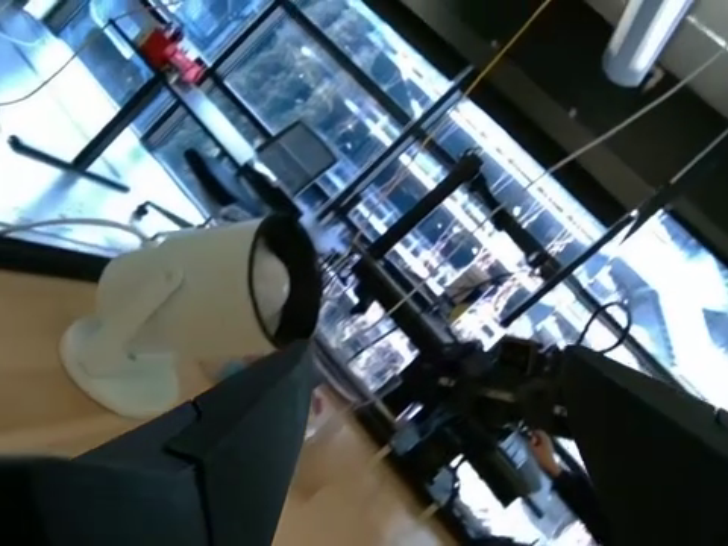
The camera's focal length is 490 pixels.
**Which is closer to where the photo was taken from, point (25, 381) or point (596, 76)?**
Point (25, 381)

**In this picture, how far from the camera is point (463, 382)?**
0.68m

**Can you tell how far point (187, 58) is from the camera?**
2.53m

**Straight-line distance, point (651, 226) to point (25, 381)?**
3.64m

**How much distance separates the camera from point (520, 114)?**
3.49m

